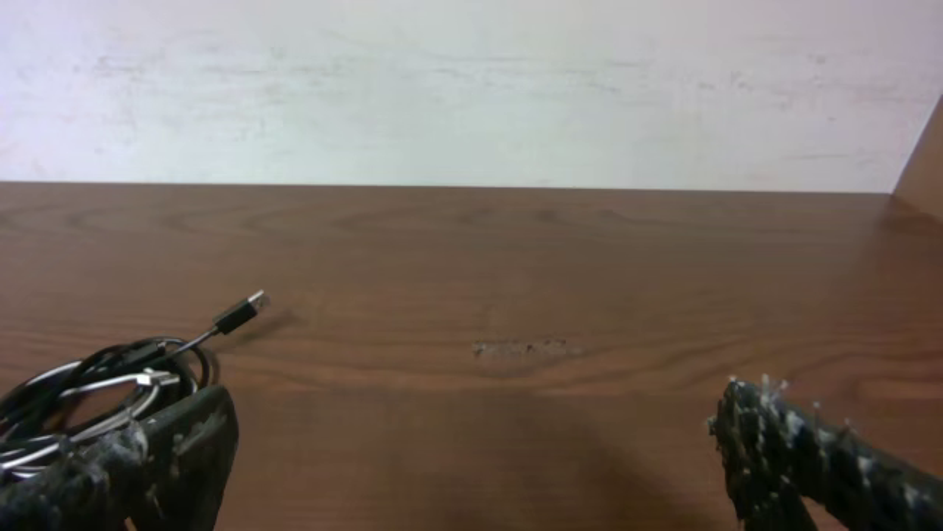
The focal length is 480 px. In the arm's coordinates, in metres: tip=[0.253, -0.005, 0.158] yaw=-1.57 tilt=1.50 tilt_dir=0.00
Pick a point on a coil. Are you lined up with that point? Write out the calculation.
Coil: at (102, 387)
Where the gripper would land, going straight down: below the picture
Error right in the picture ≈ -0.243 m
Error up in the picture ≈ 0.164 m
Picture right, in the arm's axes = (cos(yaw), sin(yaw)) = (cos(-1.57), sin(-1.57)) = (0.001, -1.000)
Picture up, in the arm's axes = (-sin(yaw), cos(yaw)) = (1.000, 0.001)
Move = error right × picture right + error up × picture up = -0.243 × (0.001, -1.000) + 0.164 × (1.000, 0.001) = (0.164, 0.243) m
New position = tip + move = (0.253, -0.005) + (0.164, 0.243) = (0.417, 0.238) m
Distance to move = √(0.164² + 0.243²) = 0.293 m
Lined up (within 0.02 m)? 0.293 ≥ 0.02, so no
